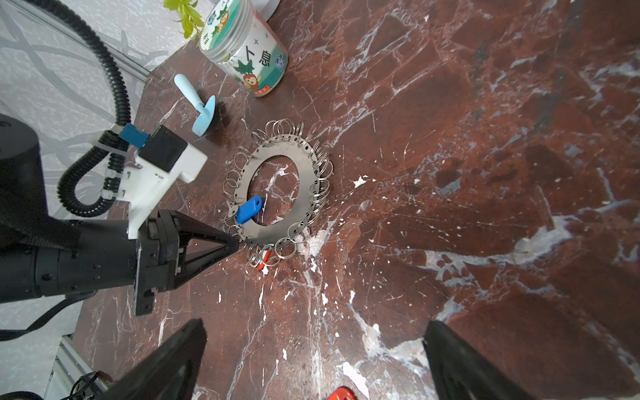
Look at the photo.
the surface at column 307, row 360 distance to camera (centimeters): 20.9
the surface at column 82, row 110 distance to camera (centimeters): 62.2
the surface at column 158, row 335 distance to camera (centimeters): 34.7
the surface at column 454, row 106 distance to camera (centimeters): 19.1
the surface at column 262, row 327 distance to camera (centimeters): 24.5
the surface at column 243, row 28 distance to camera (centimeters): 26.4
